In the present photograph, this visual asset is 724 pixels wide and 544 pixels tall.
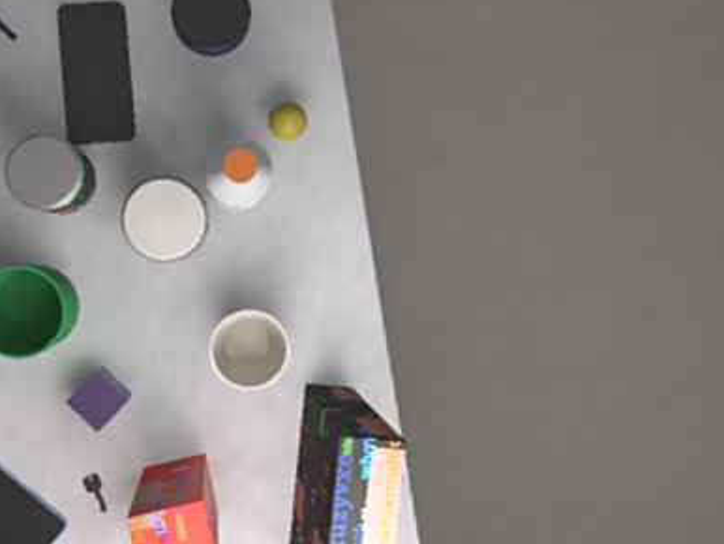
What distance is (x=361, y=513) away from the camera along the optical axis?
0.722 metres

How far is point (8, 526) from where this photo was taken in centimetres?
94.4

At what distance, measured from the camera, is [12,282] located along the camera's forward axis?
94.2 centimetres

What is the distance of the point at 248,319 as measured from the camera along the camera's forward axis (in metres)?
0.983

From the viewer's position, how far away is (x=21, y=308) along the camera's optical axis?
944 millimetres

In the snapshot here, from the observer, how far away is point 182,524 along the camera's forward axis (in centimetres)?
79.6

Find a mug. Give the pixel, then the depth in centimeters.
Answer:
[21,310], 94.4 centimeters

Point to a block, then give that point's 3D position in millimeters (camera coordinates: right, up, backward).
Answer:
[100,398], at (-271, -131, -919)
